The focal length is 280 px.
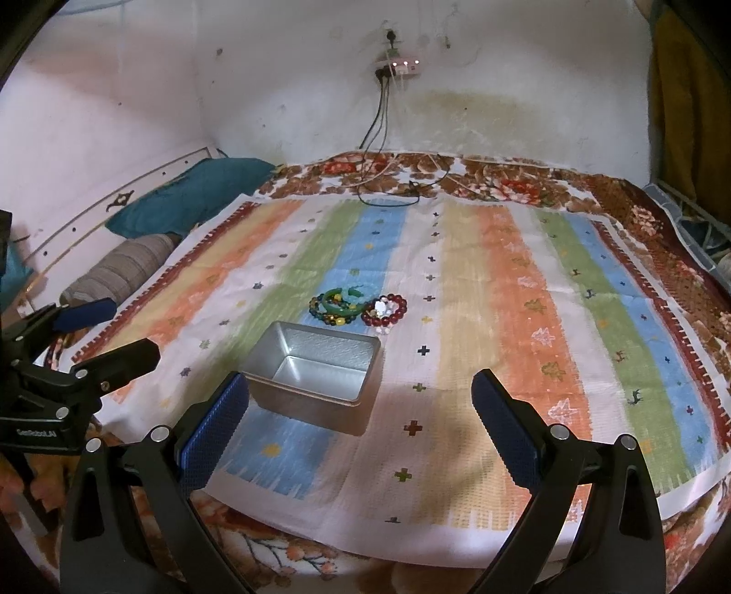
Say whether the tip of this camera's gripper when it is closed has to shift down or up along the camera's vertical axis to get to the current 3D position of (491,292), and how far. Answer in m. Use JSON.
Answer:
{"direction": "up", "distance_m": 0.048}

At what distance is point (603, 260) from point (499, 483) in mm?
601

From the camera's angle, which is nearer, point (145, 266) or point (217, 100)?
point (145, 266)

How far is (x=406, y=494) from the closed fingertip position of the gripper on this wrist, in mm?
168

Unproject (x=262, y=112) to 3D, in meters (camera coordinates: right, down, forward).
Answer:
(-0.461, -0.837, 0.998)

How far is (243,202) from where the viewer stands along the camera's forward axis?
0.928 meters

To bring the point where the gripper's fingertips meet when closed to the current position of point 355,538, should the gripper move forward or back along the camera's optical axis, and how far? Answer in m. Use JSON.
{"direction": "forward", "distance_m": 0.042}

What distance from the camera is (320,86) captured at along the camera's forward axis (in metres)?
0.885

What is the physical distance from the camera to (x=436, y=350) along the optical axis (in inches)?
14.33

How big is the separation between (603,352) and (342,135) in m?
1.123

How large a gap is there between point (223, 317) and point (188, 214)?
0.538 metres

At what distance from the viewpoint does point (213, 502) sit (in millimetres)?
191

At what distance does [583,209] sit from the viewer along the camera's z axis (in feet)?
2.254

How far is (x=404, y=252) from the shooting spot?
0.558m

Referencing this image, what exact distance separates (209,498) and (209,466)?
0.217 metres

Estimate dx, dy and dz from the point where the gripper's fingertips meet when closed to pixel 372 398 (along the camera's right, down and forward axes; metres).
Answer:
(0.007, 0.074, 0.169)

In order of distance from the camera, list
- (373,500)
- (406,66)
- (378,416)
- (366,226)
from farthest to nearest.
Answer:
(406,66) > (366,226) > (378,416) > (373,500)

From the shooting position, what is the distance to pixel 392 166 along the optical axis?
98.3 cm

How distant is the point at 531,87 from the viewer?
26.60 inches

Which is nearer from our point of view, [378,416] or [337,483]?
[337,483]

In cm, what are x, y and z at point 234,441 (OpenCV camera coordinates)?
(-15.0, 16.4, 26.8)

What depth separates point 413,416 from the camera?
0.289 m

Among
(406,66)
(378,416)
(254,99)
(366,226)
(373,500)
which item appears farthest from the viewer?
(254,99)

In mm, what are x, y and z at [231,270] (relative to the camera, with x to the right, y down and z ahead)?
(-297, -63, 577)

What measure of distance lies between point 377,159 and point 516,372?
3.150 feet

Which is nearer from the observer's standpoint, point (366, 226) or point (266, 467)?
point (266, 467)

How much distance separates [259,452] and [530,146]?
120.3 cm
